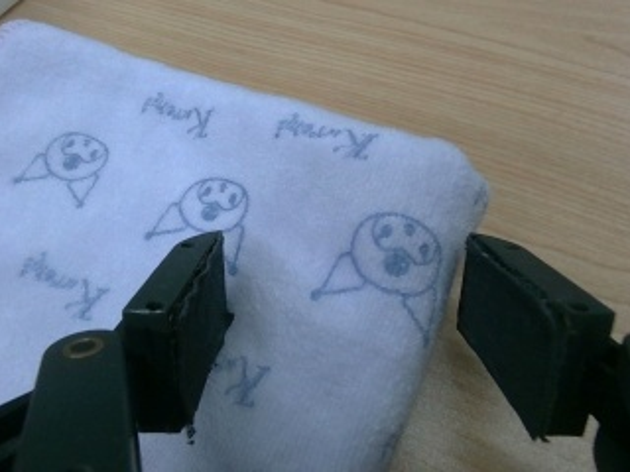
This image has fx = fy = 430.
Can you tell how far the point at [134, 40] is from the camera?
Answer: Looks like 201mm.
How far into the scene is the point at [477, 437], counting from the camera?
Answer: Roughly 103mm from the viewpoint.
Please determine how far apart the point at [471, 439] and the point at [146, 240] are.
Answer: Roughly 94mm.
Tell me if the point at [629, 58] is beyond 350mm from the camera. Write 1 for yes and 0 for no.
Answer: 0
